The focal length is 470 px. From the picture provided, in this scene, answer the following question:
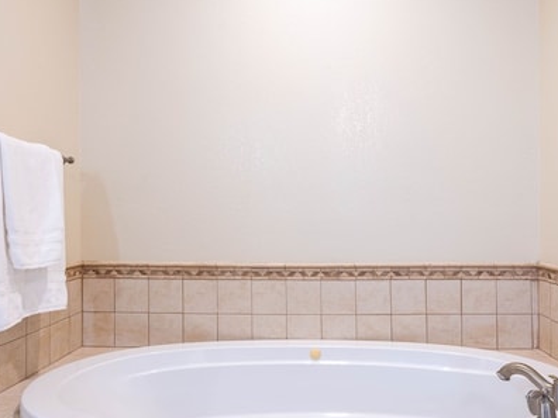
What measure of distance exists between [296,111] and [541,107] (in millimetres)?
1075

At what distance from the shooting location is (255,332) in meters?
2.06

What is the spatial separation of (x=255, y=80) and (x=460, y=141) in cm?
94

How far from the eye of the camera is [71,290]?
2051mm

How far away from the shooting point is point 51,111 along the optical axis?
195 cm

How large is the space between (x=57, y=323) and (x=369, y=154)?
1.48m

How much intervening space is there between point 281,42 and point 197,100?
0.45 metres

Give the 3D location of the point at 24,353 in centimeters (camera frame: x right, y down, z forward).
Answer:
(-90, 52, 173)

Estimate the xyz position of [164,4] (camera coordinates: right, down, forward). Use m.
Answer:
(-0.51, -0.91, 2.16)

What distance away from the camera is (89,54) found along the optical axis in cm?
218

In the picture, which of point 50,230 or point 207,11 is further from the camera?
point 207,11

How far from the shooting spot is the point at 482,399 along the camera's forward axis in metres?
1.65

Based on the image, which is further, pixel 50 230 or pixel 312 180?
pixel 312 180

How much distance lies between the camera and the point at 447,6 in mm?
2067

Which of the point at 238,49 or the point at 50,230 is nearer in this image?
the point at 50,230

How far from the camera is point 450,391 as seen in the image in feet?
5.68

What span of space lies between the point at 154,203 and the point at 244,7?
957mm

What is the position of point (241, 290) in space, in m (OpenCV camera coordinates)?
(-0.16, 0.36, 2.07)

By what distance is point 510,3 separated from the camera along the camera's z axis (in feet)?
6.73

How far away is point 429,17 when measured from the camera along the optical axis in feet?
6.78

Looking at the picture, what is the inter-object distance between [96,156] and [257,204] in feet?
2.47
